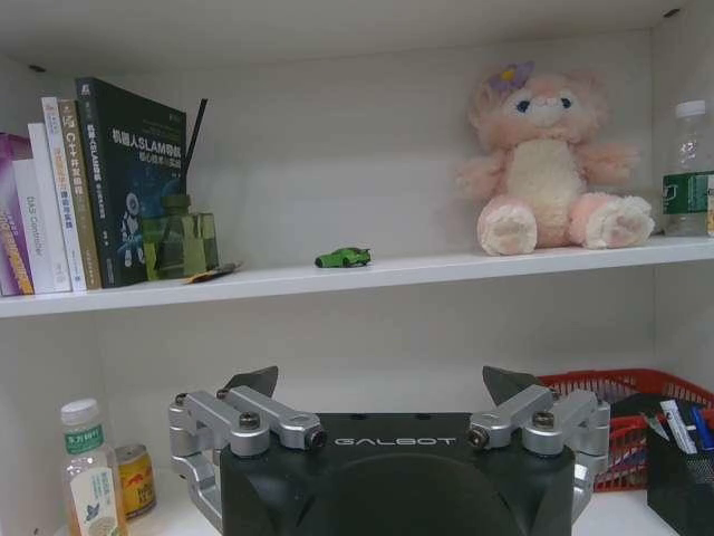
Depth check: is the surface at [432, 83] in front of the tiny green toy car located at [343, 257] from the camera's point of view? No
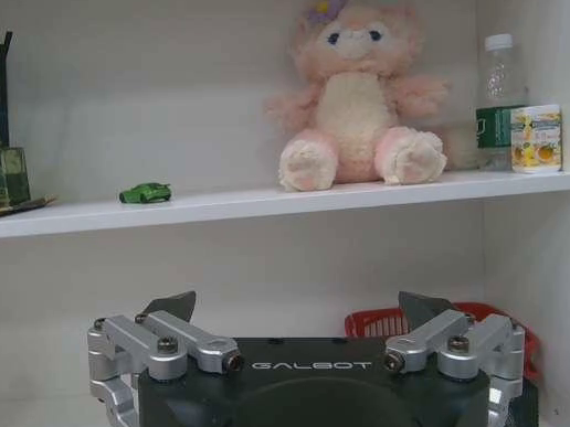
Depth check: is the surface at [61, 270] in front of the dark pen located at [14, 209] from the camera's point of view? No
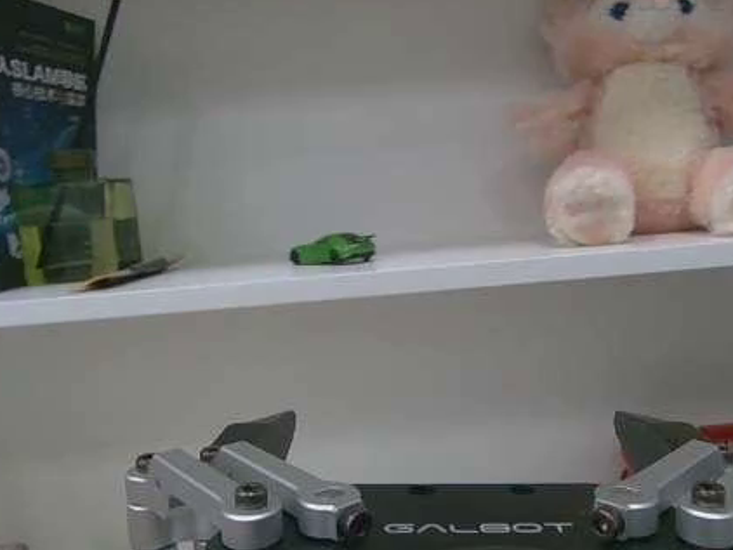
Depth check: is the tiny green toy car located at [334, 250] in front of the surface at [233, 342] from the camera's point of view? Yes
